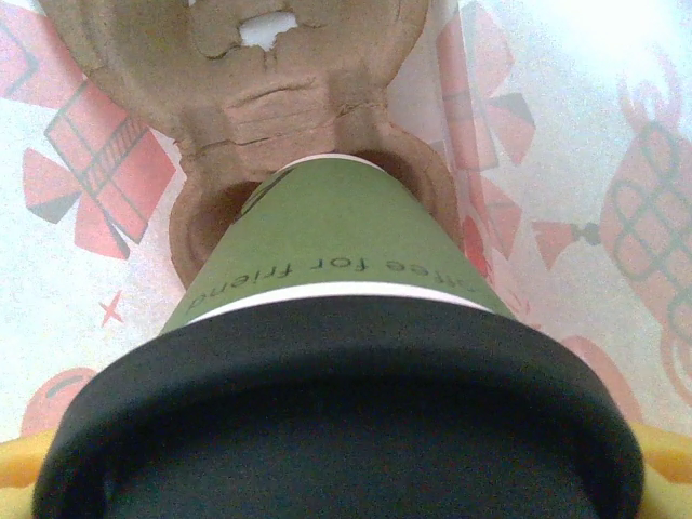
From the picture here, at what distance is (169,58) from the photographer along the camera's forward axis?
13.1 centimetres

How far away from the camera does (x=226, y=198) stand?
156mm

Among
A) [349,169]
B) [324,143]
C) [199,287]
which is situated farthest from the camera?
[324,143]

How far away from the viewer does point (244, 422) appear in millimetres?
50

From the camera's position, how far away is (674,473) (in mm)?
61

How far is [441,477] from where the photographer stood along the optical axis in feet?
0.155

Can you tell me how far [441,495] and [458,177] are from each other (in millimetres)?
168

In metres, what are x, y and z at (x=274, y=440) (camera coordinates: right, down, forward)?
(-0.008, 0.020, 0.048)

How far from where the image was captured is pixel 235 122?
0.450ft

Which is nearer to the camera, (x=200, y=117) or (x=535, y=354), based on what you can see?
(x=535, y=354)

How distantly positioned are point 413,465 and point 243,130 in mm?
120

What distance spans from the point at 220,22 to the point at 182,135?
0.123ft

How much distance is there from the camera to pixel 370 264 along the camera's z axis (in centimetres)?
6.4

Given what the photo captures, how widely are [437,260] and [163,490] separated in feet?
0.170

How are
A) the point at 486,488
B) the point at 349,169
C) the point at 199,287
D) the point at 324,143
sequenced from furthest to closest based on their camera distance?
the point at 324,143 → the point at 349,169 → the point at 199,287 → the point at 486,488

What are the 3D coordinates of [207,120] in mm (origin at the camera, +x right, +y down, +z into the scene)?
(-45, -46, 137)

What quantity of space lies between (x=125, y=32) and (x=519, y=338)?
0.449ft

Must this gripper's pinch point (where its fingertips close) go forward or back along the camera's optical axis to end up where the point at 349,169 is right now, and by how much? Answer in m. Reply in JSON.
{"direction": "forward", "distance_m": 0.026}

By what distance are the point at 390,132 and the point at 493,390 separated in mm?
105

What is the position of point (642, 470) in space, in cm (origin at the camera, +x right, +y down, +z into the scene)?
(4.3, 3.0, 6.1)

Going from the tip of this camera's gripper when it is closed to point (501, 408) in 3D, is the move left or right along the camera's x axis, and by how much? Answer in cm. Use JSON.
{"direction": "right", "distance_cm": 2.0}

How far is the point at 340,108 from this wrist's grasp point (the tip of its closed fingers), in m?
0.097

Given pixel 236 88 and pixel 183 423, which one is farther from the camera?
pixel 236 88

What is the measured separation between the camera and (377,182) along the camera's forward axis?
113 millimetres

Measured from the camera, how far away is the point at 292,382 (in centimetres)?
4.9

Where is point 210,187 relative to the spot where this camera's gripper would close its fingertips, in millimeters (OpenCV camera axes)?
(-49, -63, 58)

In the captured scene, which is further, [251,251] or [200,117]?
[200,117]
